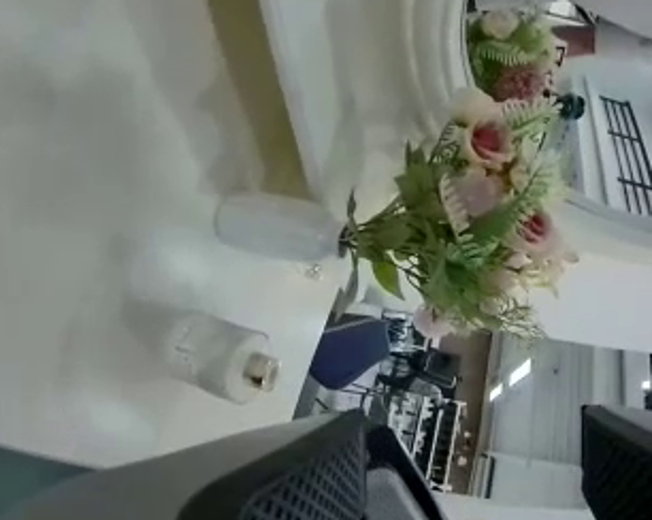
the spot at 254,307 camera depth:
41 cm
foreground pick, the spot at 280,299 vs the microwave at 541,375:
No microwave in view
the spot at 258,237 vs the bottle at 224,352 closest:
The bottle at 224,352
